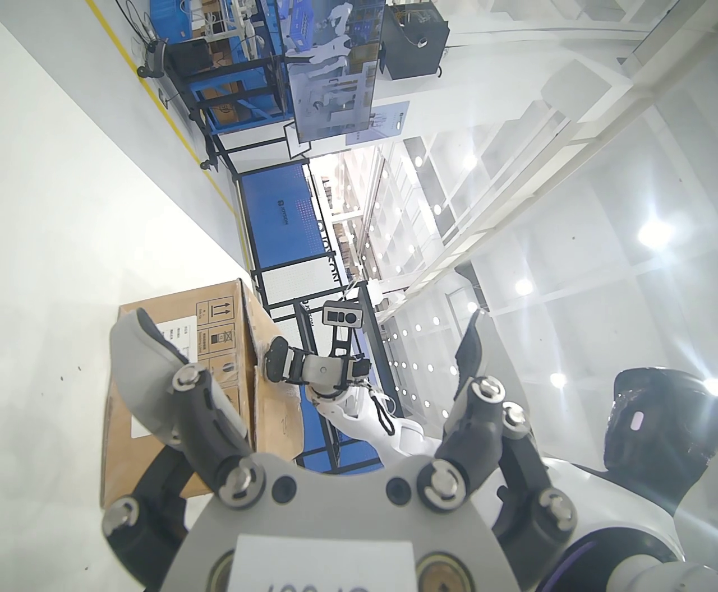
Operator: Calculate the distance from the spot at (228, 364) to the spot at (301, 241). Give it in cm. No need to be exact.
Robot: 347 centimeters
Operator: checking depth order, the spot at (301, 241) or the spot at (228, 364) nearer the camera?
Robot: the spot at (228, 364)
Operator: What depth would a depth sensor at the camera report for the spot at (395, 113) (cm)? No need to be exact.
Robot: 348 centimeters
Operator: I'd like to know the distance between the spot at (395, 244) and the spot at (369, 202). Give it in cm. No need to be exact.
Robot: 107 centimeters
